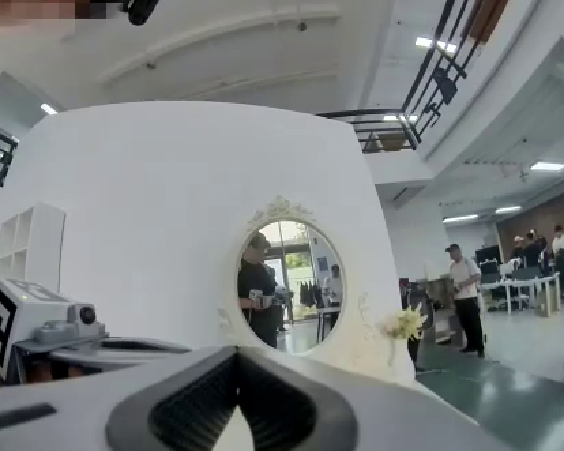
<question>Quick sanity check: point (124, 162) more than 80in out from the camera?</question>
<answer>Nope.</answer>
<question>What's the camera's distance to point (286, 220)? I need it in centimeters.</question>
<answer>Roughly 90.7cm.</answer>
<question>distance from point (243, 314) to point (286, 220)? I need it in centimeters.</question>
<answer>Roughly 44.8cm.</answer>
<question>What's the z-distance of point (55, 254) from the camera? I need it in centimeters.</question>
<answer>Roughly 85.8cm.</answer>
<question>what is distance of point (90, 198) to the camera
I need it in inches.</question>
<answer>Roughly 39.5in.</answer>
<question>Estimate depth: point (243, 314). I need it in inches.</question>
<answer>Roughly 31.7in.</answer>
